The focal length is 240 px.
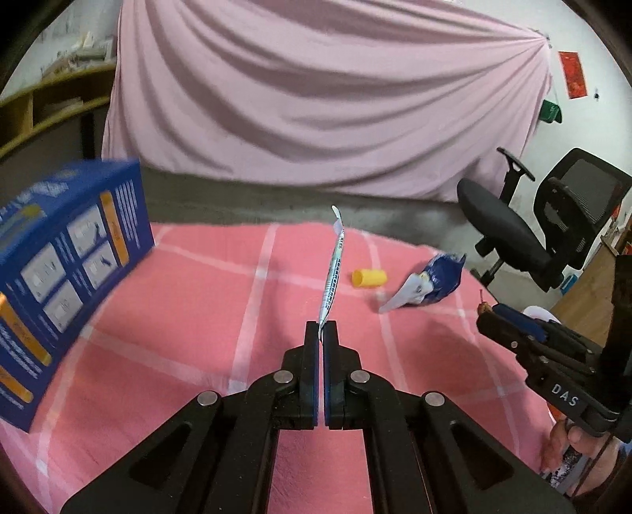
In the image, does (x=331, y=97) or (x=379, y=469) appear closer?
(x=379, y=469)

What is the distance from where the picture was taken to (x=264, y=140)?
2.538 feet

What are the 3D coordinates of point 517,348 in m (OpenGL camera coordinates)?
(0.137, -0.056, -0.117)

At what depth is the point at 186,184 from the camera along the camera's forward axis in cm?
92.8

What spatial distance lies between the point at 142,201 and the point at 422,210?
46.01 inches

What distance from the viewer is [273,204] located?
105.5cm

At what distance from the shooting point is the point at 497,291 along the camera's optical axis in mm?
1161

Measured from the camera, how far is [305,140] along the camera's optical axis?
784 mm

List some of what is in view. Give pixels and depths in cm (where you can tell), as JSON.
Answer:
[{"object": "white squeezed tube", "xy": [333, 273], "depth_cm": 12.7}, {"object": "yellow cap", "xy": [369, 277], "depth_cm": 20.6}, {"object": "blue carton", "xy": [59, 269]}, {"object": "black office chair", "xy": [525, 229]}, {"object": "pink drape", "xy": [316, 99], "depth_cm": 69.5}, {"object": "pink checked tablecloth", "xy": [198, 308], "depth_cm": 14.6}]

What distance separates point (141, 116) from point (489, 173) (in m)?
1.480

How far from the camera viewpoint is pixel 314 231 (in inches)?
9.95

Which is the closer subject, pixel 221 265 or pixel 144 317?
pixel 144 317

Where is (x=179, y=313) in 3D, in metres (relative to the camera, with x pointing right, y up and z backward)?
(-0.090, -0.030, -0.137)

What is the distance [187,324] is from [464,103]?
3.660ft

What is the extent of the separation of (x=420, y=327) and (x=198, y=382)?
0.176 meters

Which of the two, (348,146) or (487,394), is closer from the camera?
(487,394)

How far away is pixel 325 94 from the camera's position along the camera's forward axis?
68.4 centimetres

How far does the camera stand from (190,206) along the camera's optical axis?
1.015 meters
